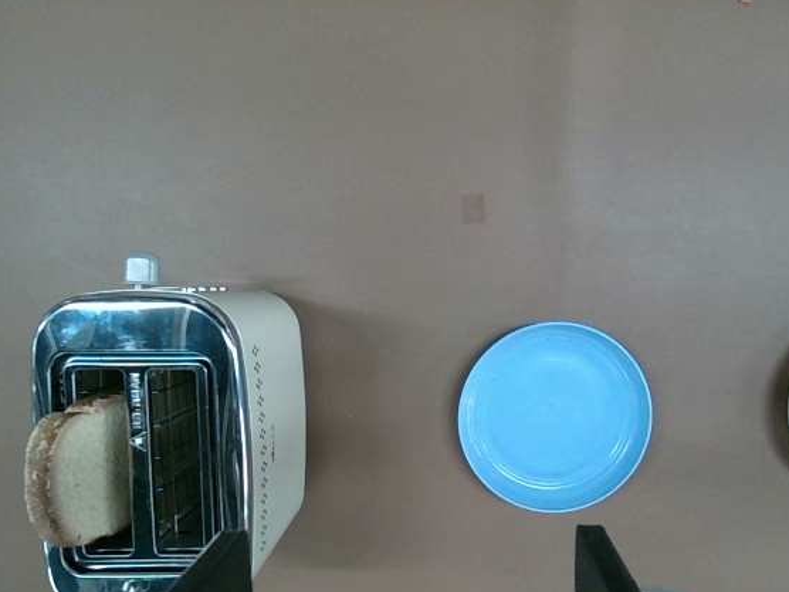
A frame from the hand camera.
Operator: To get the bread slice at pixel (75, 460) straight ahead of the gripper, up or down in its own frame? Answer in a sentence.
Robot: You'd move down.
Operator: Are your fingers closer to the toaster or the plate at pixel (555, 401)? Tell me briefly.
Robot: The toaster.
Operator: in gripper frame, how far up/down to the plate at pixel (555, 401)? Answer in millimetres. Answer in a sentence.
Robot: Move 45 mm down.
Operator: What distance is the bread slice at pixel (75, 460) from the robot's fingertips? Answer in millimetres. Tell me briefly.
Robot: 320 mm.
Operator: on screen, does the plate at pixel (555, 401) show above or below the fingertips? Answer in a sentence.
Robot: The plate at pixel (555, 401) appears above the fingertips in the shot.
